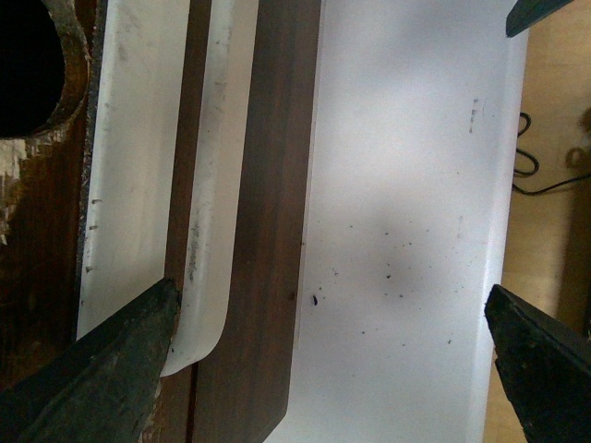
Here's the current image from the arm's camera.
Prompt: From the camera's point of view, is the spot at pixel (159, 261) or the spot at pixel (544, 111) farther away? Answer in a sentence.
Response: The spot at pixel (544, 111) is farther.

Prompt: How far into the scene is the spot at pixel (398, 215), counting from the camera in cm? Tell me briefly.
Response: 22.7 centimetres, roughly.

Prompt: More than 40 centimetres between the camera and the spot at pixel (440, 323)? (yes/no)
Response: no

